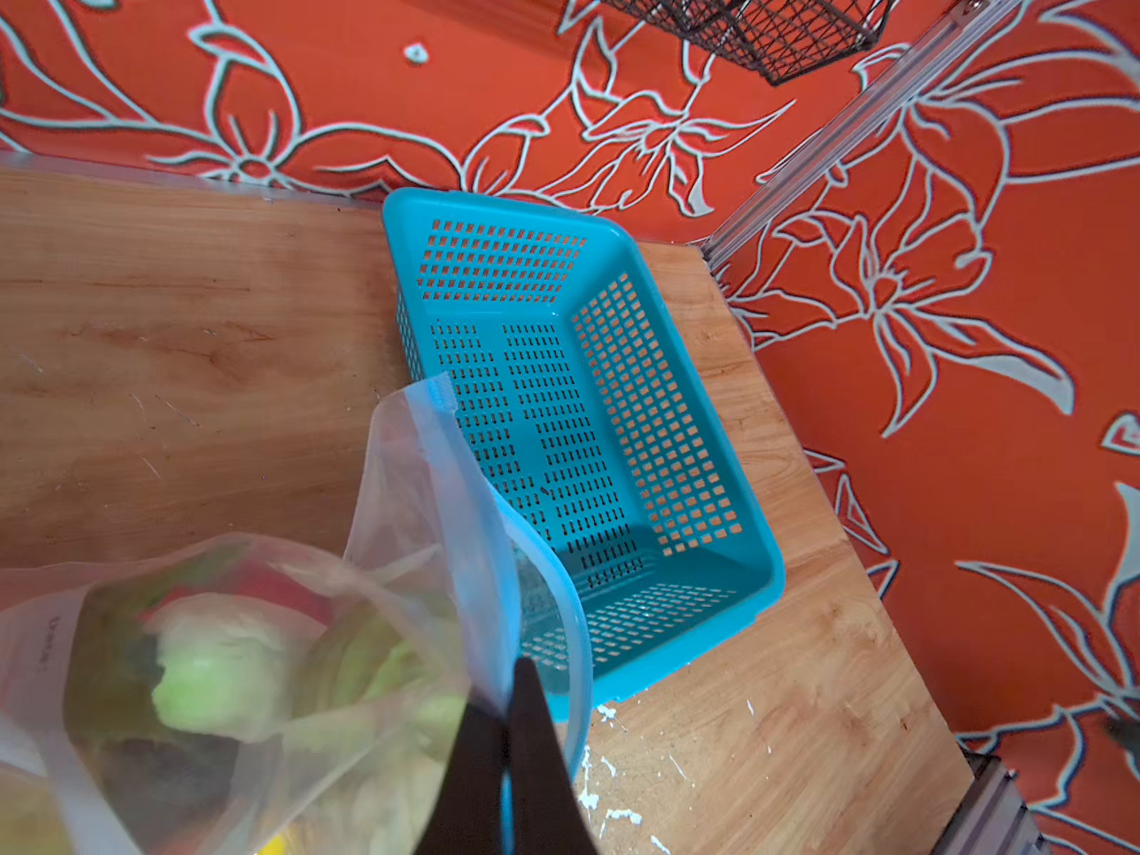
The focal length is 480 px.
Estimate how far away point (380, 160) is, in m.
0.48
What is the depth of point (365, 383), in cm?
40.3
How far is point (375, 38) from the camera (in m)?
0.38
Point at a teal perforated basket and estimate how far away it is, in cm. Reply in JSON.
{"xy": [535, 313], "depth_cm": 52.3}
